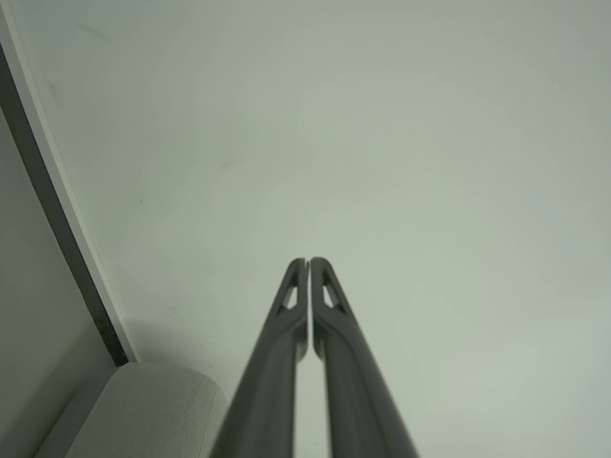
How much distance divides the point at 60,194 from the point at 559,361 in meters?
1.25

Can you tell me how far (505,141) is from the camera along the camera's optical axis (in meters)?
0.55

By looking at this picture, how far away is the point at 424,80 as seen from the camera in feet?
1.66

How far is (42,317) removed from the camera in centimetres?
58.0

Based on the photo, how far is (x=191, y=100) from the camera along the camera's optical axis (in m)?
0.51

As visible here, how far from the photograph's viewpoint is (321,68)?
494mm

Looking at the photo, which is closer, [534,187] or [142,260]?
[534,187]

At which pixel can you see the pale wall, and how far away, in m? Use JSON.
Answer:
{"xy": [403, 159], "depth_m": 0.565}

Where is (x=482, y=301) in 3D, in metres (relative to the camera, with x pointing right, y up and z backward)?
(0.412, -0.169, -0.715)

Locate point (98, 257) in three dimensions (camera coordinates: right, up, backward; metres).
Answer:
(-0.447, -0.062, -0.654)

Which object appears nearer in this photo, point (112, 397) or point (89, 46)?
point (89, 46)

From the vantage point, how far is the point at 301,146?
550 millimetres

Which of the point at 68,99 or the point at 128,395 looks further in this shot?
the point at 128,395

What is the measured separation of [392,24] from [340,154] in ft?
0.68

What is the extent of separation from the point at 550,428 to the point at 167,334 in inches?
48.31

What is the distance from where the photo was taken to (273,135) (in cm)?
54.1

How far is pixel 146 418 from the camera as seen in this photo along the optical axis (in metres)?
0.55

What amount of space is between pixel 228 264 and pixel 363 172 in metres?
0.34
